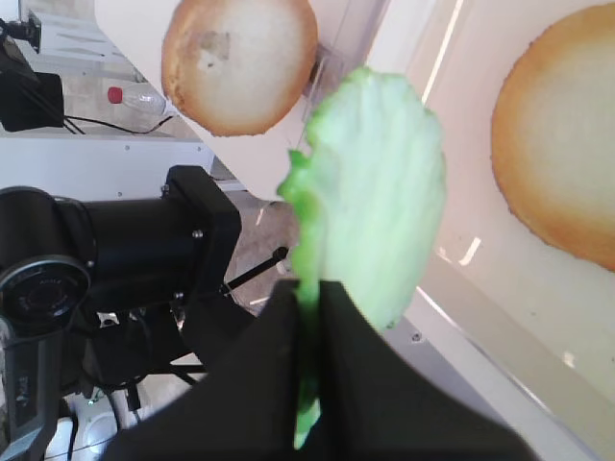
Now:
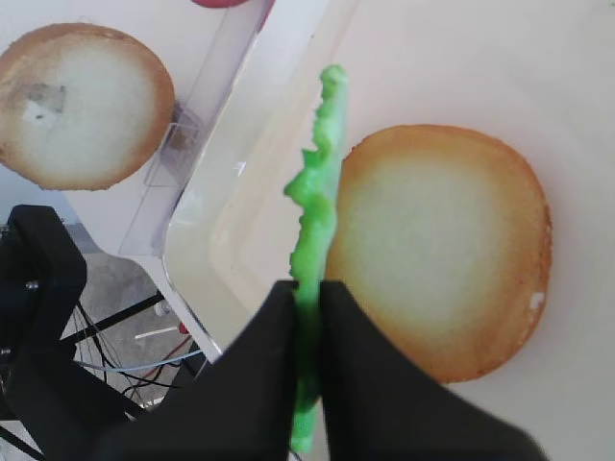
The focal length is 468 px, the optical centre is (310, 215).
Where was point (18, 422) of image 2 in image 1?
[193, 358]
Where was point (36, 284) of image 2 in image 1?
[201, 233]
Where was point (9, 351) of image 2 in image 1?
[182, 294]
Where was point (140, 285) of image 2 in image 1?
[257, 251]
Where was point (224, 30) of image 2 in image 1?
out of view
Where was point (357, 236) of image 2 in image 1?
[544, 134]
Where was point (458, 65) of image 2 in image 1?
out of view
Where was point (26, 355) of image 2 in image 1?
[196, 298]
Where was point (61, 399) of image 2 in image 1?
[230, 334]
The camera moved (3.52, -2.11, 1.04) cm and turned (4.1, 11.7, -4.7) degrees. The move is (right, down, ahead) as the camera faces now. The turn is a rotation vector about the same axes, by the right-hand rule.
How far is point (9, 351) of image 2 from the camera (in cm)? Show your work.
Match in image 1: (182, 294)
Lens distortion: small
Corrected for the turn = (182, 294) rotated by (-4.1, -11.7, 4.7) degrees = (60, 321)
Parallax in x = 60 - 9 = 51 px
Pixels from centre = 60 - 310 = -250 px
Depth = (focal length * move right - pixels from centre * move ahead) / parallax = (468 * 3.52 - (-250) * 1.04) / 51 = (1647.36 - (-260)) / 51 = 1907.36 / 51 = 37.4 cm
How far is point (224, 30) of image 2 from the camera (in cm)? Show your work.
Match in image 1: out of view, so can't triangulate
Depth: about 27.1 cm
